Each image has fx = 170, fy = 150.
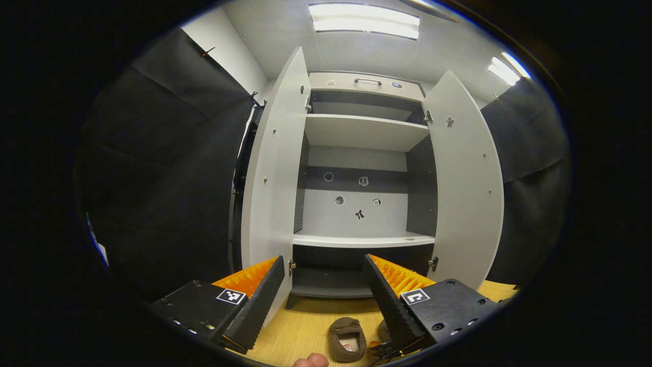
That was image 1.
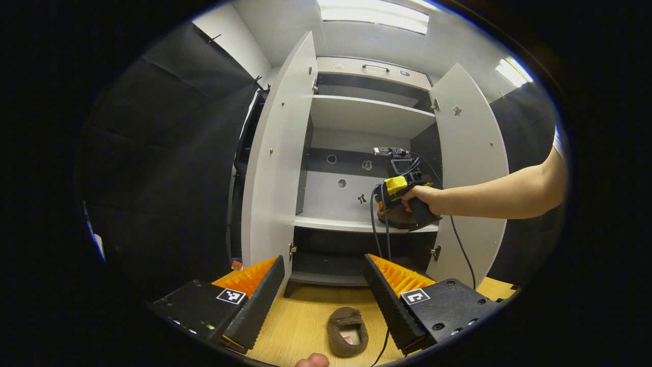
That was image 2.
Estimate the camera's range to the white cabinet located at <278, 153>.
25.5cm
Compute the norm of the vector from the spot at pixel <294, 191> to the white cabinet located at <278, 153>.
16.6cm
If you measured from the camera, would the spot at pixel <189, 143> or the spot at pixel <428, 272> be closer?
the spot at pixel <428, 272>
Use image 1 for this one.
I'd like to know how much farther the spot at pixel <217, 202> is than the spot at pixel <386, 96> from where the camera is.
29.3cm
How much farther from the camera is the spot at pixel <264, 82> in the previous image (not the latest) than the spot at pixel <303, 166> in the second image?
136.8cm
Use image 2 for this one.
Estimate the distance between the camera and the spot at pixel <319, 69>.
47.3cm
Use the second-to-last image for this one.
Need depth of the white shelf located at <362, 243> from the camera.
43.1cm
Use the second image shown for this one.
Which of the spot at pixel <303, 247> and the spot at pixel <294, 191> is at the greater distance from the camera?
the spot at pixel <303, 247>
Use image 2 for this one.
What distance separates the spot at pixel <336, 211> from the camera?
69.5cm
